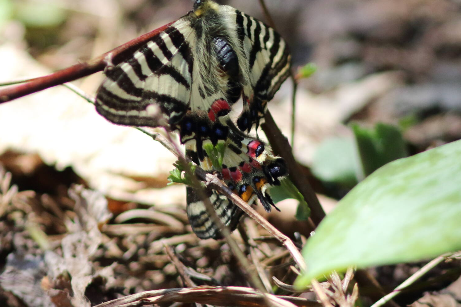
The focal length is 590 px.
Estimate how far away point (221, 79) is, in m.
0.215
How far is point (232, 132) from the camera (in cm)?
20.5
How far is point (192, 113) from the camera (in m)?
0.207
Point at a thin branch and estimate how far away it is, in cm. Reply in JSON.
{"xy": [210, 205], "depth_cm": 15.0}
